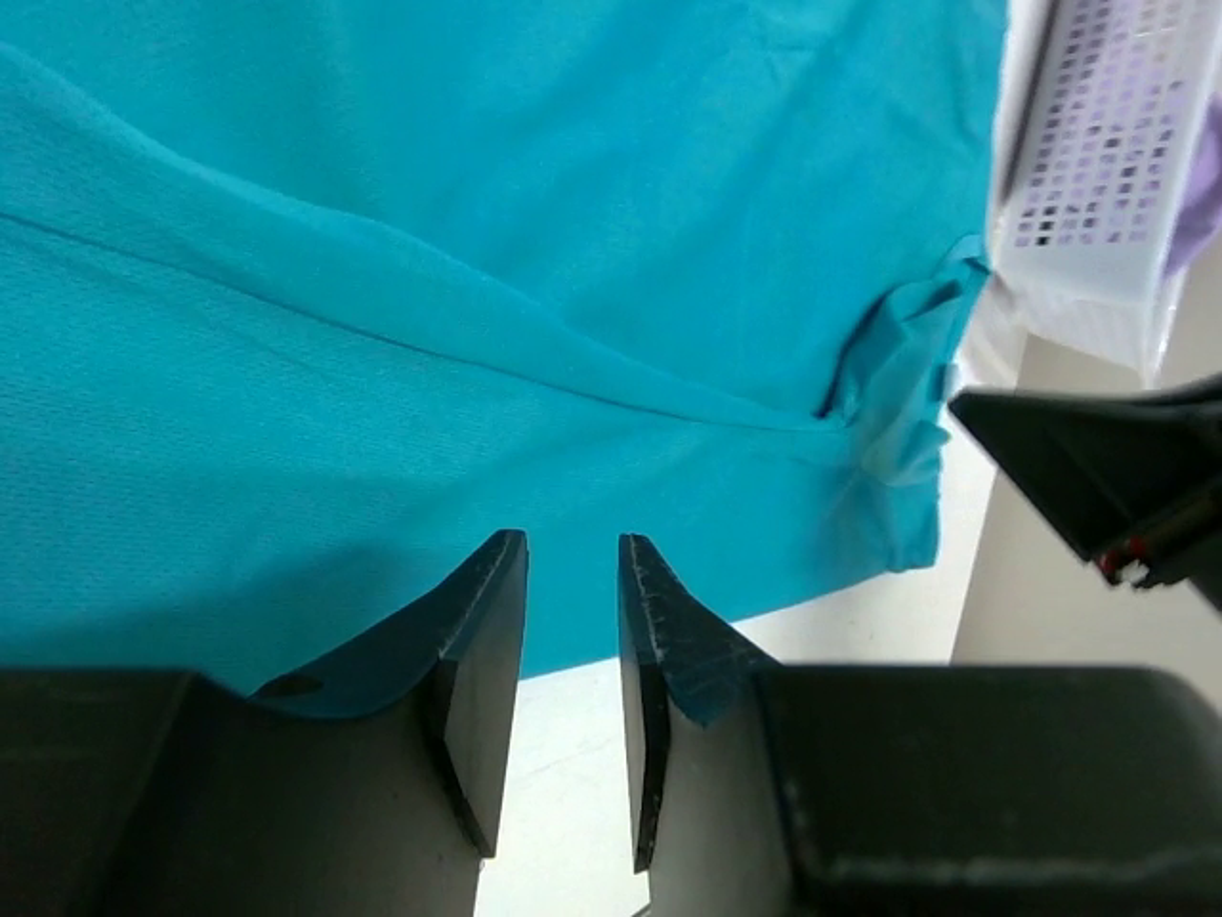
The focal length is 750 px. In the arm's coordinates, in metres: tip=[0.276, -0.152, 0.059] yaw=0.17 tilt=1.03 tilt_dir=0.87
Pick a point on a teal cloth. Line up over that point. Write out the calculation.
Teal cloth: pixel (375, 285)
Spot straight below the gripper: (418, 500)
Error right in the picture ≈ -0.012 m
Error up in the picture ≈ 0.050 m
Picture right, in the arm's axes = (cos(yaw), sin(yaw)) = (cos(0.17), sin(0.17)) = (0.986, 0.169)
Picture up, in the arm's axes = (-sin(yaw), cos(yaw)) = (-0.169, 0.986)
Move = error right * picture right + error up * picture up = -0.012 * (0.986, 0.169) + 0.050 * (-0.169, 0.986) = (-0.020, 0.047) m
Target = tip + move = (0.276, -0.152) + (-0.020, 0.047) = (0.256, -0.105) m
Distance to move = sqrt((-0.020)^2 + 0.047^2) = 0.051 m
Already lined up (within 0.02 m)? 0.051 >= 0.02, so no
